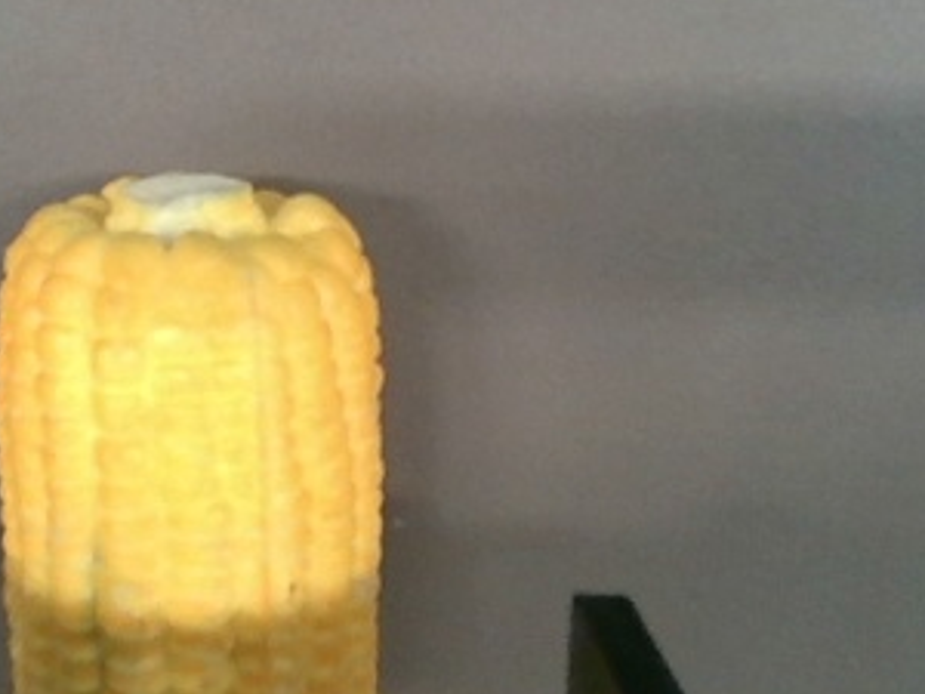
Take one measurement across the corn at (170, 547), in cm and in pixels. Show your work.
Real size ~ 4.8 cm
Opposite edges: (4, 547), (377, 547)
Size in the image = 377 - 4 = 373 px
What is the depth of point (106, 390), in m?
0.14
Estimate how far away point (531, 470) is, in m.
0.19
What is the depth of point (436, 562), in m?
0.19
